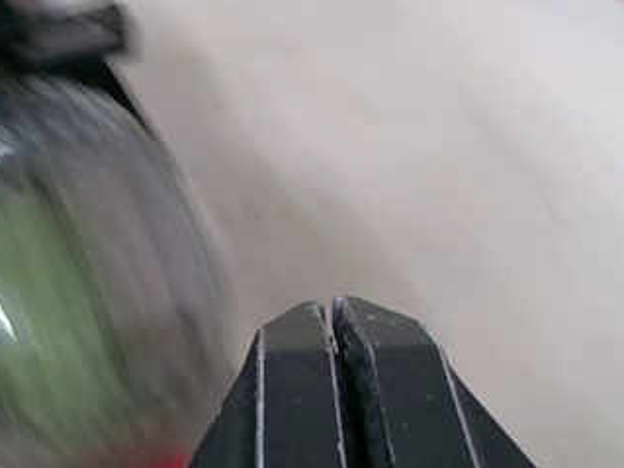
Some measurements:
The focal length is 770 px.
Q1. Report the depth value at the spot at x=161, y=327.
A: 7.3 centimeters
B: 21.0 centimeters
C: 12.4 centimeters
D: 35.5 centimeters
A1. C

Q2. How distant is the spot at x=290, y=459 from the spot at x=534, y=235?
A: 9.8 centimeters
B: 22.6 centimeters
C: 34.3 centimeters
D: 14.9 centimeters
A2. B

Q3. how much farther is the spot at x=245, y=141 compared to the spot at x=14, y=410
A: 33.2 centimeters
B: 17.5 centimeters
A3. B

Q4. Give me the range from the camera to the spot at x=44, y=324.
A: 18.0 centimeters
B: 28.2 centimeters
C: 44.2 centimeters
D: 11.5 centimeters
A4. D

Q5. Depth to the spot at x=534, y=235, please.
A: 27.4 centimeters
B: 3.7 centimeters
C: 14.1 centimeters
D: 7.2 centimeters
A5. A

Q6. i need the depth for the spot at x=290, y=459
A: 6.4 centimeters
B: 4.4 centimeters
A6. A

